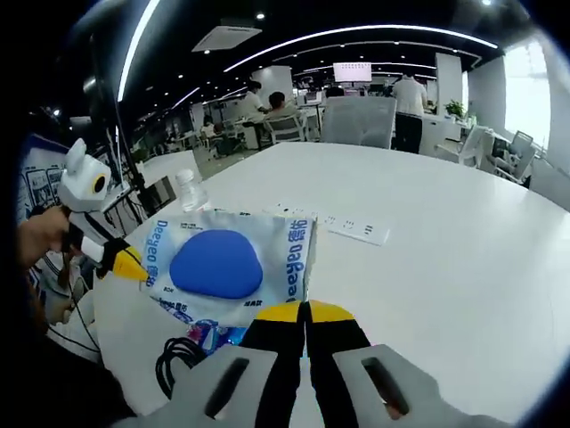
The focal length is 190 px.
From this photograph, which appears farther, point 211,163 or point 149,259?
point 211,163

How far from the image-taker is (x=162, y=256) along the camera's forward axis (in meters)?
0.185

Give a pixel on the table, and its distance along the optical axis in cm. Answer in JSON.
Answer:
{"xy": [445, 250], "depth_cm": 27.5}

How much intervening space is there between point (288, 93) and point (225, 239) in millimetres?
5503

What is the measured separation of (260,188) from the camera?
1.910ft

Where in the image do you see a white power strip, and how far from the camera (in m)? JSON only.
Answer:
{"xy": [347, 227], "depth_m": 0.373}

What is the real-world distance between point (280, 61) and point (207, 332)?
6331mm

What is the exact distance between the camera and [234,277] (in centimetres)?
16.9

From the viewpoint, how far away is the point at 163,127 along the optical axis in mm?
4205

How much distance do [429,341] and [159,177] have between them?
7.524ft

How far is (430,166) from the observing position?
22.93 inches

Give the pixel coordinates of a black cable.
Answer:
[178, 352]

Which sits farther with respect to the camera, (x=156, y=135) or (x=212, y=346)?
(x=156, y=135)

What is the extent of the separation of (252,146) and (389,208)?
4018mm

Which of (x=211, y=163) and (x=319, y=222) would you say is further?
(x=211, y=163)

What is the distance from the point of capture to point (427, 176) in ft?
1.683

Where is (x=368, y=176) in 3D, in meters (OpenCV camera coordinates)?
(0.212, -0.126, 0.550)

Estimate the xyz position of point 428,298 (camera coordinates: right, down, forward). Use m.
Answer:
(0.192, 0.120, 0.213)

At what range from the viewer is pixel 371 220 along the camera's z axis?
379mm

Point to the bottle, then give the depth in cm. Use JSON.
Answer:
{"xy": [189, 189], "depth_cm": 29.5}

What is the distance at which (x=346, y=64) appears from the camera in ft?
6.966
